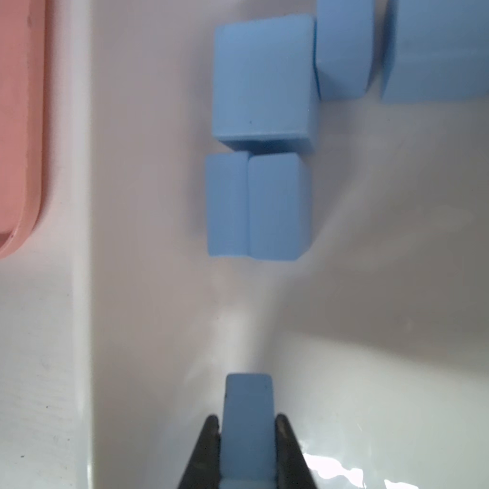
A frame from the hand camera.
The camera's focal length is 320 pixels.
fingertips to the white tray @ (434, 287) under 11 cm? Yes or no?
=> yes
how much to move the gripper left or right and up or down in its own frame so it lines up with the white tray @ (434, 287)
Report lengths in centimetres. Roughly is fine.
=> right: 6 / up: 3
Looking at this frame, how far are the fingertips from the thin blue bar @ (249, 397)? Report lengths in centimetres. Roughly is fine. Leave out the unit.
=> 1
